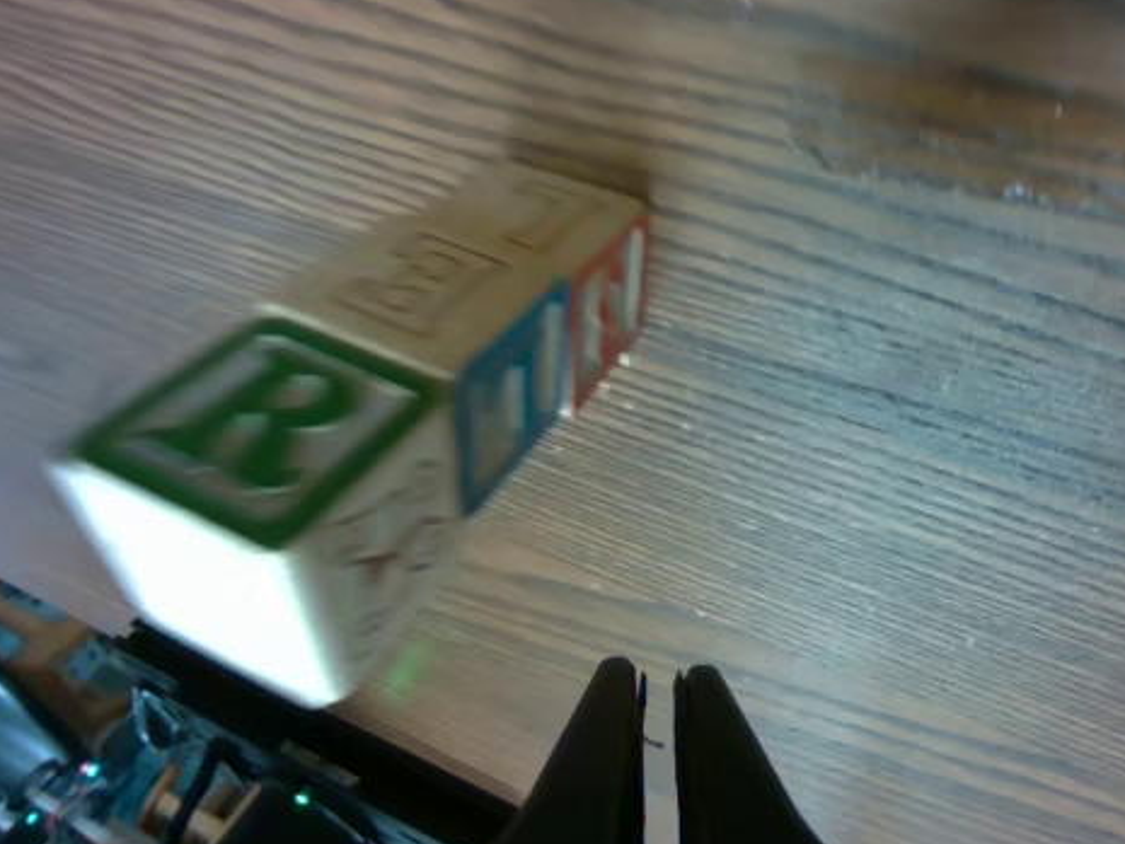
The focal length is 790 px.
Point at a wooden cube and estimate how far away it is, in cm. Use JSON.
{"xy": [260, 487], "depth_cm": 8.2}
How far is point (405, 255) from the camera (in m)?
0.114
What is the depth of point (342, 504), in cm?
8.4
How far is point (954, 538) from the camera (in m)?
0.158
